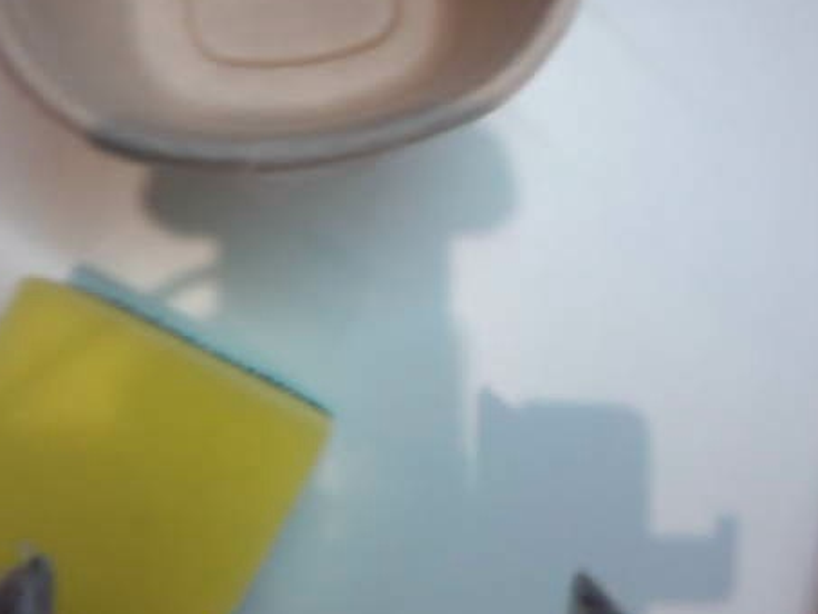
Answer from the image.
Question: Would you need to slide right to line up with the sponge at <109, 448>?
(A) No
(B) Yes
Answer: A

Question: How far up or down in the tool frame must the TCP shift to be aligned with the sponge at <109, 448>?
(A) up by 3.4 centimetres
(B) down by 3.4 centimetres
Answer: B

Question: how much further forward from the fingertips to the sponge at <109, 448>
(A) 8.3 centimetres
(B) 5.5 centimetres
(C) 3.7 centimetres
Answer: B

